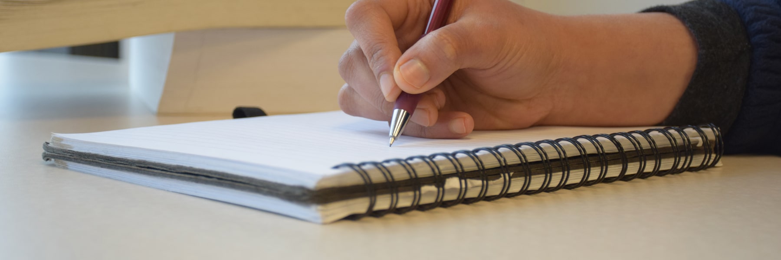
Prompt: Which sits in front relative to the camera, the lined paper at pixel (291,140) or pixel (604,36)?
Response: The lined paper at pixel (291,140).

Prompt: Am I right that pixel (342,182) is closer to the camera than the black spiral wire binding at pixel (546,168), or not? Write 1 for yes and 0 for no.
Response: 1

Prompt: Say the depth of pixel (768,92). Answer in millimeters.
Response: About 482 millimeters.

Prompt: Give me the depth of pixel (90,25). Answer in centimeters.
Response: About 55.7 centimeters.

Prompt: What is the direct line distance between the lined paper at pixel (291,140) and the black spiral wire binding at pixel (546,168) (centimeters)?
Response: About 11.2 centimeters.

